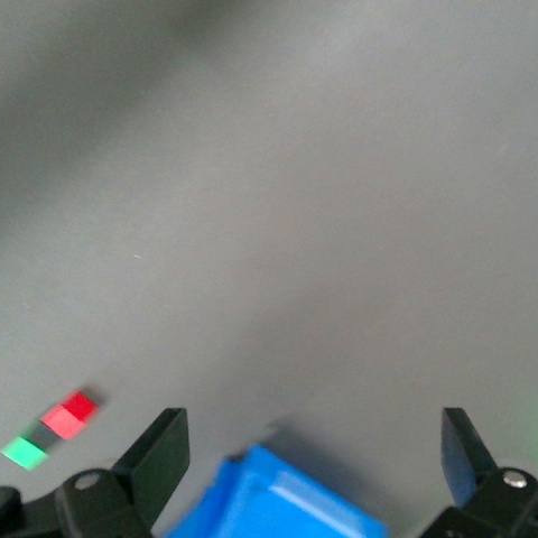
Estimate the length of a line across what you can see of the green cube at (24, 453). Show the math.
Actual size ~ 4.6 cm
Opposite edges: (9, 443), (39, 463)
Size in the image = sqrt((39 - 9)**2 + (463 - 443)**2) = 36 px
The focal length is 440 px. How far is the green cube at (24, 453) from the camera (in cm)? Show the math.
Depth = focal length * actual size / size in the image = 440 * 4.6 / 36 = 56.2 cm
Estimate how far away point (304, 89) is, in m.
0.473
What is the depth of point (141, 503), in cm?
11.8
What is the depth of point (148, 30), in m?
0.438
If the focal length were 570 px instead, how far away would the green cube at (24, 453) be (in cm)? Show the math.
Depth = focal length * actual size / size in the image = 570 * 4.6 / 36 = 72.8 cm
